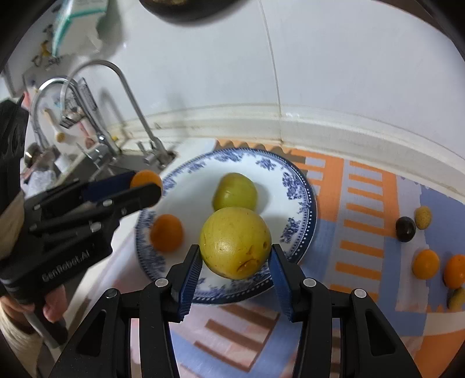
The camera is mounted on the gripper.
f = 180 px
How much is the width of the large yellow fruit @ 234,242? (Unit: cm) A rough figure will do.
5 cm
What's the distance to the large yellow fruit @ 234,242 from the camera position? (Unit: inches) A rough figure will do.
4 in
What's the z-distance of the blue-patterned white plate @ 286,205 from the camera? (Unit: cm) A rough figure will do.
19 cm
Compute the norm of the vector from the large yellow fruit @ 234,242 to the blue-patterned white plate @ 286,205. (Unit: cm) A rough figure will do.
11 cm
